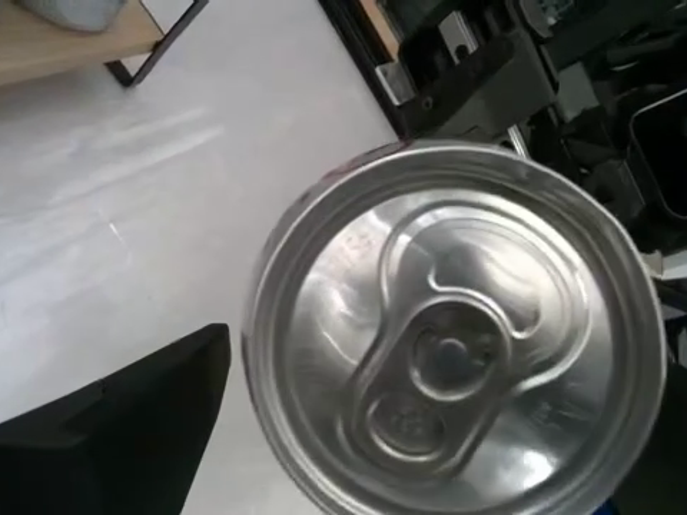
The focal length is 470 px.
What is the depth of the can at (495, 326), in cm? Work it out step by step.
Real span ~ 6.0 cm
Endpoints: (243, 328), (661, 325)
Apparent span = sqrt((661 - 243)**2 + (328 - 325)**2) = 418 px
Depth = focal length * real span / apparent span = 470 * 6.0 / 418 = 6.7 cm
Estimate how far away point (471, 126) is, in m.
0.163
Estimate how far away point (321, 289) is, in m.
0.069
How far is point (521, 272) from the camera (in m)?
0.066
